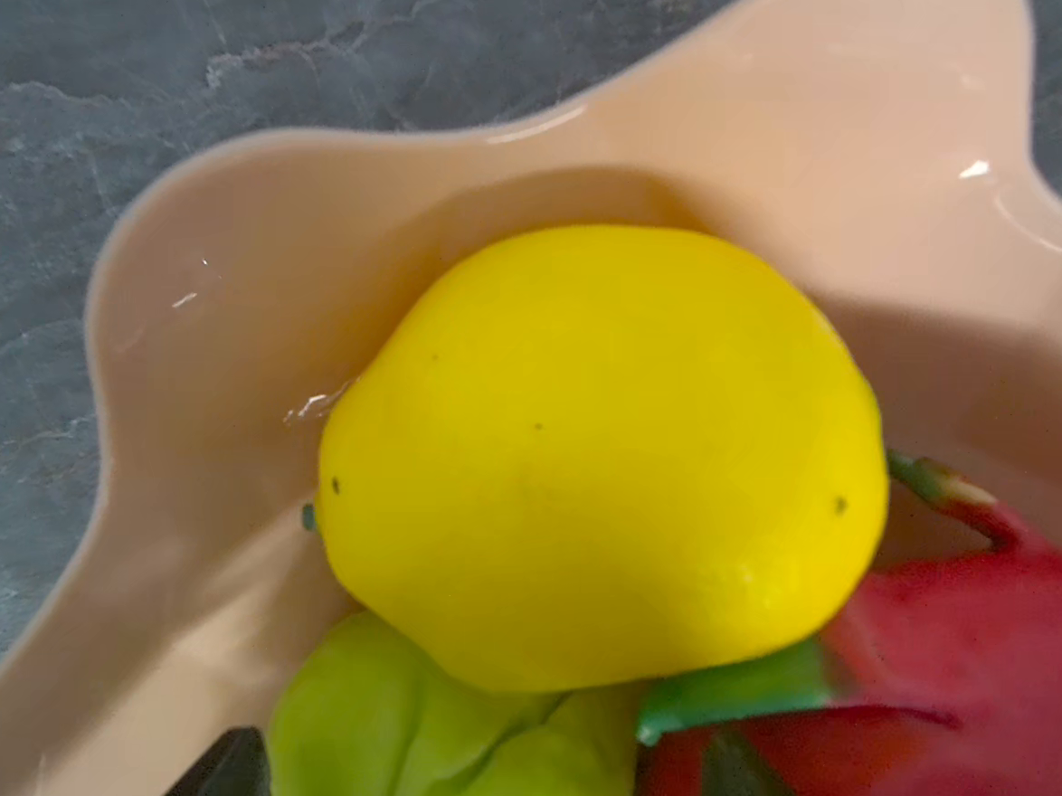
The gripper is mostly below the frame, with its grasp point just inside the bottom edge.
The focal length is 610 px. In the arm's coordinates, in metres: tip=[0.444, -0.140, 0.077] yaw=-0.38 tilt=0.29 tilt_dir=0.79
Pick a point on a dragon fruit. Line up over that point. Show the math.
Dragon fruit: pixel (981, 687)
Going straight down, the gripper lands at: (467, 754)
Gap right in the picture ≈ 0.074 m
Gap up in the picture ≈ 0.017 m
Picture right, in the arm's axes = (cos(yaw), sin(yaw)) = (cos(-0.38), sin(-0.38)) = (0.929, -0.371)
Picture up, in the arm's axes = (-sin(yaw), cos(yaw)) = (0.371, 0.929)
Move = gap right × picture right + gap up × picture up = 0.074 × (0.929, -0.371) + 0.017 × (0.371, 0.929) = (0.075, -0.012) m
Goal = tip + move = (0.444, -0.140) + (0.075, -0.012) = (0.519, -0.152) m
Length of the move = √(0.075² + (-0.012)²) = 0.076 m
Already lined up (within 0.02 m)? 0.076 ≥ 0.02, so no
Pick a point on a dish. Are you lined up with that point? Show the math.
Dish: pixel (823, 130)
Going straight down, the gripper lands at: (467, 754)
Gap right in the picture ≈ 0.066 m
Gap up in the picture ≈ 0.095 m
Picture right, in the arm's axes = (cos(yaw), sin(yaw)) = (cos(-0.38), sin(-0.38)) = (0.929, -0.371)
Picture up, in the arm's axes = (-sin(yaw), cos(yaw)) = (0.371, 0.929)
Move = gap right × picture right + gap up × picture up = 0.066 × (0.929, -0.371) + 0.095 × (0.371, 0.929) = (0.097, 0.064) m
Goal = tip + move = (0.444, -0.140) + (0.097, 0.064) = (0.541, -0.076) m
Length of the move = √(0.097² + 0.064²) = 0.116 m
Lined up (within 0.02 m)? 0.116 ≥ 0.02, so no
